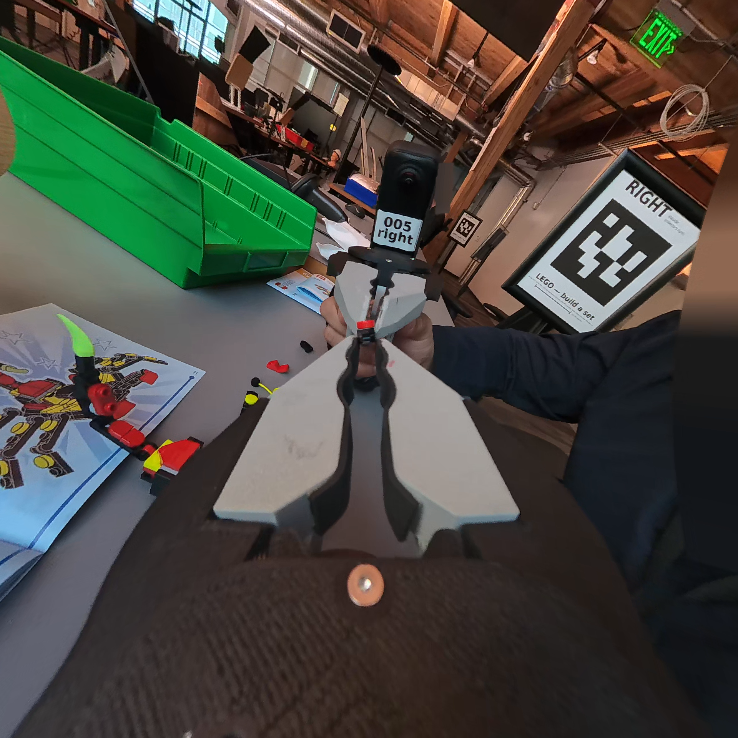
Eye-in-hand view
### If I'm looking through this camera, how far away is the point at (545,372)?
0.398 m

### If I'm looking through this camera, how far away is the point at (118,64)?
2.579 m

### If I'm looking through this camera, how far away is the point at (342,31)?
4.825 m

### If I'm looking through this camera, how far away is the point at (235,472)?
0.072 m

### If I'm looking through this camera, how far away is the point at (724,80)?
2.772 m

### If I'm looking through this camera, how far away is the point at (368,290)?
0.187 m

